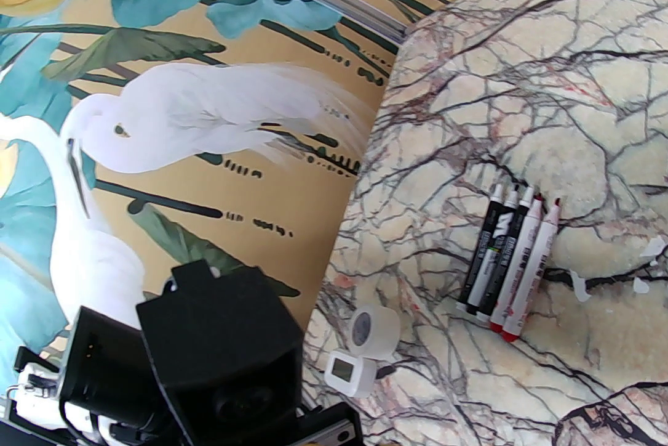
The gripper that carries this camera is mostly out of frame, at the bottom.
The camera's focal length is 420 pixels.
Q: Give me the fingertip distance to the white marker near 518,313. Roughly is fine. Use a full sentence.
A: Measured at the fingertips, my distance to the white marker near 518,313 is 270 millimetres.
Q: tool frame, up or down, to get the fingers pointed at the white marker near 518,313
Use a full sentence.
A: For pointing at the white marker near 518,313, the required vertical shift in the tool frame is down.
